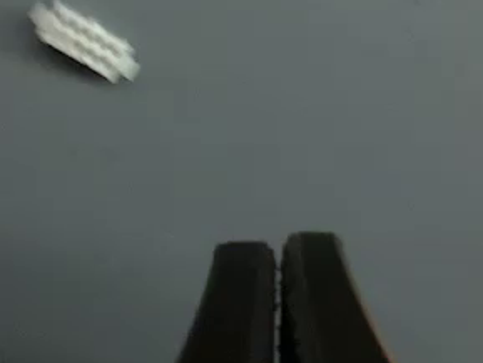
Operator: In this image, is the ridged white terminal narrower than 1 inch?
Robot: Yep
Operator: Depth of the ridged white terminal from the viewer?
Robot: The ridged white terminal sits 11 inches from the camera.
